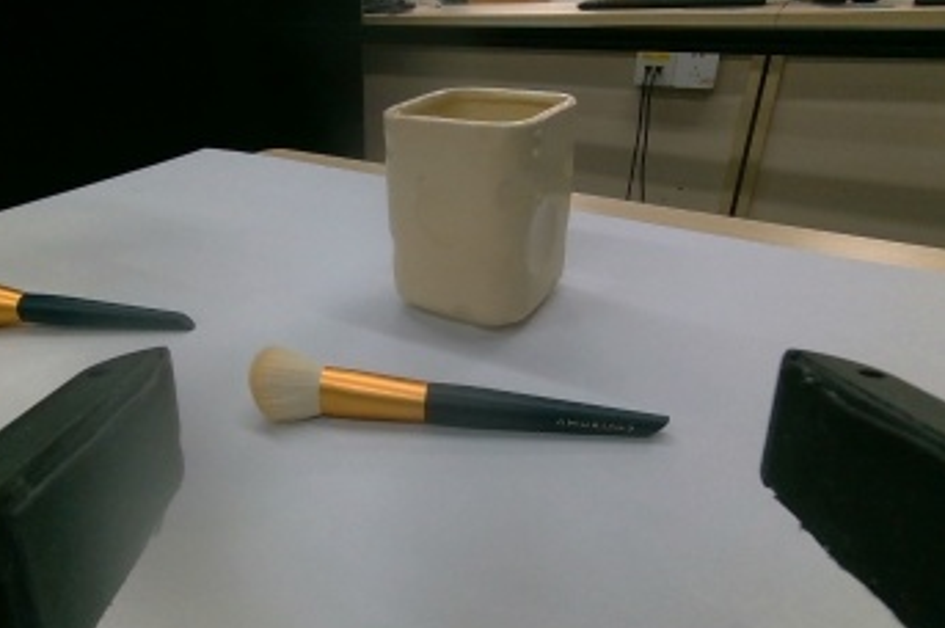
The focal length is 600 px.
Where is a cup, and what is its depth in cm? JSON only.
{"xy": [478, 141], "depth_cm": 26.8}
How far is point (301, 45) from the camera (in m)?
1.32
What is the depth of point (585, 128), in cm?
147.1
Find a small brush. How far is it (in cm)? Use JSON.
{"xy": [301, 389], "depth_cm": 25.3}
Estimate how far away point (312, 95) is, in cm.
137.5
